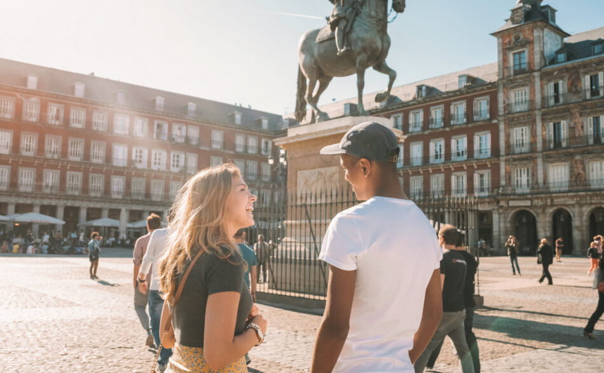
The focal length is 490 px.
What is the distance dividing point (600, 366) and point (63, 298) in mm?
9057

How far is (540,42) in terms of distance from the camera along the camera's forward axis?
35562 mm

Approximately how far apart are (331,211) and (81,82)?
43004 millimetres

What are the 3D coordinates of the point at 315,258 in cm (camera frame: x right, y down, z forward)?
(23, 127, 868)

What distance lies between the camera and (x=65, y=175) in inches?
1679

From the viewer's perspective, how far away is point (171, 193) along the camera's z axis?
48219 mm

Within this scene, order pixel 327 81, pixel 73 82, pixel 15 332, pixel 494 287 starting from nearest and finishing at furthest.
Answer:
pixel 15 332 < pixel 327 81 < pixel 494 287 < pixel 73 82

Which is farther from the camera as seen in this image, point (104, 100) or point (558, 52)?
point (104, 100)

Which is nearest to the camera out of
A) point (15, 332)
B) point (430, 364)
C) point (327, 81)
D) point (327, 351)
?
point (327, 351)

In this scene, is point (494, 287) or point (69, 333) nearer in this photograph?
point (69, 333)

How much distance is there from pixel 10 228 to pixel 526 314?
130 ft

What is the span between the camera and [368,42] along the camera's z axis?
330 inches

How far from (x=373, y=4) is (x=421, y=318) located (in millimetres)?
7537

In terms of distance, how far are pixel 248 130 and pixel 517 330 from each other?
4796cm

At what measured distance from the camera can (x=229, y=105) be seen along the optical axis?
5559 centimetres

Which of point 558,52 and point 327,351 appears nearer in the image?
point 327,351

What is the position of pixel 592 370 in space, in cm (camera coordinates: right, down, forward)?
(293, 185, 497)

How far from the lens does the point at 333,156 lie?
28.3ft

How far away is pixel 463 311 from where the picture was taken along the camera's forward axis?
418 centimetres

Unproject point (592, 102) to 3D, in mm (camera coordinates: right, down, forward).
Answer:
(19416, -5602, 32938)

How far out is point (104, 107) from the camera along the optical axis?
146 feet

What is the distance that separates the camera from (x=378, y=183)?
181cm

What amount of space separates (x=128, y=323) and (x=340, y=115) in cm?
4488
